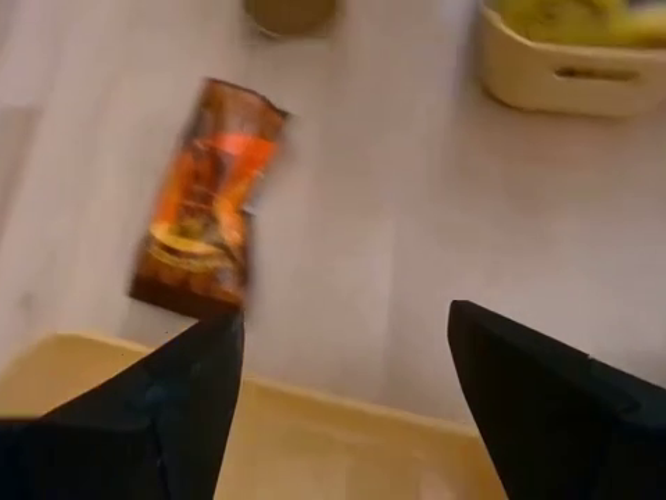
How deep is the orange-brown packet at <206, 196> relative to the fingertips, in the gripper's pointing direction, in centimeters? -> 13.2 cm
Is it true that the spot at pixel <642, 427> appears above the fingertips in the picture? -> no
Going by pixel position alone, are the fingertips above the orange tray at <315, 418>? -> yes
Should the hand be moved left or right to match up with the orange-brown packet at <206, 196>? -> left
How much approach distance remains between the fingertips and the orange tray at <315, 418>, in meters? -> 0.078 m
